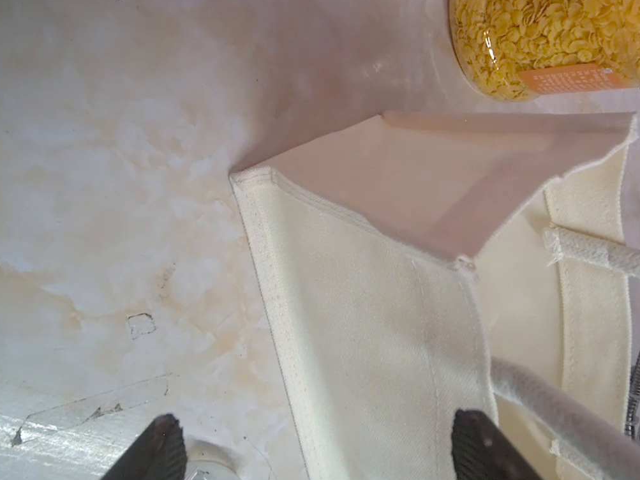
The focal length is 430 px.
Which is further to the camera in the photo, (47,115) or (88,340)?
(88,340)

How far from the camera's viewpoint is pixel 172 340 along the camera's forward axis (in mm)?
232

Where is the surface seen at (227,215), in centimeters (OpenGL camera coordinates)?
(-5.2, 1.4, -23.9)

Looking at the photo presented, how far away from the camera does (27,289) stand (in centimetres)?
18.9

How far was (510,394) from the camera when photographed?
133 mm

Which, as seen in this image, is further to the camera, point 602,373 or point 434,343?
point 602,373

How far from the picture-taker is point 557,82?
0.990 feet

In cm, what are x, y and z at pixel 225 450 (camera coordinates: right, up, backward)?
(-5.6, -11.6, -26.3)

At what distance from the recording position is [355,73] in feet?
0.907

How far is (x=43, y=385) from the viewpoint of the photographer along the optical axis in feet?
0.653

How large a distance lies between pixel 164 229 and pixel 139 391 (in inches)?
3.13

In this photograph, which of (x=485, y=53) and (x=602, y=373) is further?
(x=485, y=53)

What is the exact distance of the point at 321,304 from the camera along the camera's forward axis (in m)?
0.215

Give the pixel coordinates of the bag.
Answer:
(379,299)

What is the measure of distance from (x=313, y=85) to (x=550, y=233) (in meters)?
0.152

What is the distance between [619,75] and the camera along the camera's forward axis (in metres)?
0.272

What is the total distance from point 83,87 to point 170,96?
39 mm

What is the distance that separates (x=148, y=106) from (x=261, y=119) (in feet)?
0.206
